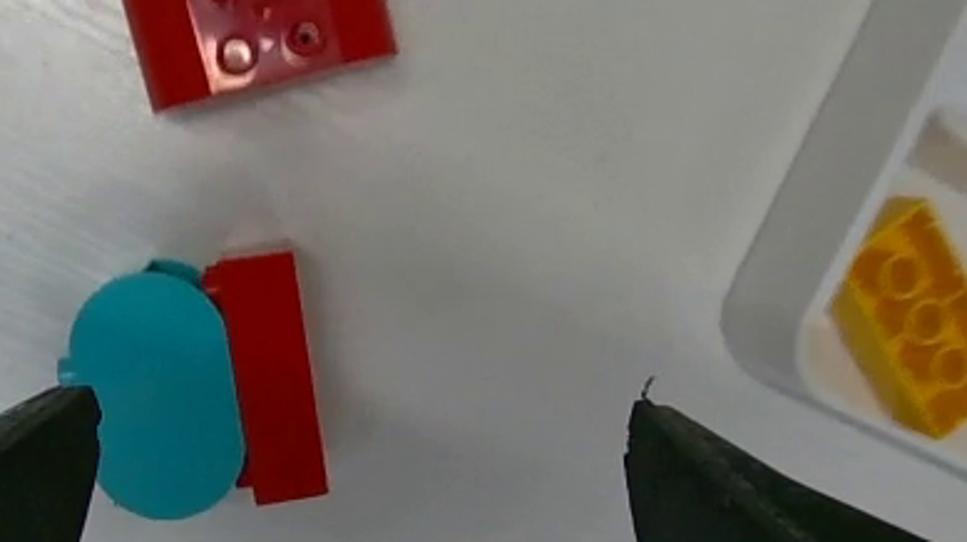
Query: Which direction, right or left, would a camera pan that heads away from the curved red brick at pixel (257, 16)?
Result: Right.
Query: If the photo were rotated 360 degrees, which side would the curved red brick at pixel (257, 16) end up on, right or left?
Result: Left.
